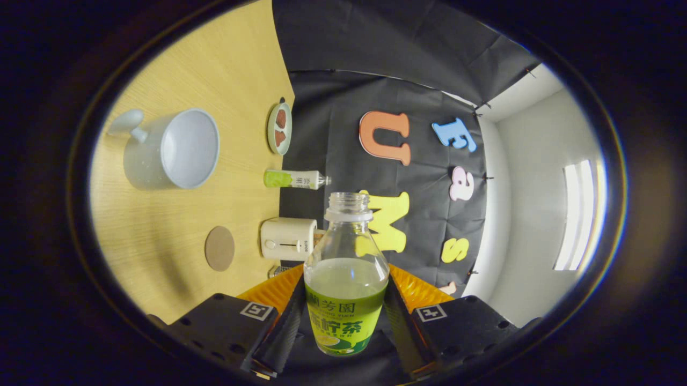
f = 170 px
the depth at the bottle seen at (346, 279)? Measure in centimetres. 9.5 cm
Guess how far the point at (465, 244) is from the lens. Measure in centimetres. 89.6 cm
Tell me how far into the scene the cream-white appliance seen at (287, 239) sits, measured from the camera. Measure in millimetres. 472 mm
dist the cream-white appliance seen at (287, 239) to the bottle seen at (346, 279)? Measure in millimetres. 425 mm
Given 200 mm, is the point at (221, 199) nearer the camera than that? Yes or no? no
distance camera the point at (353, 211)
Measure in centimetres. 11.1 cm
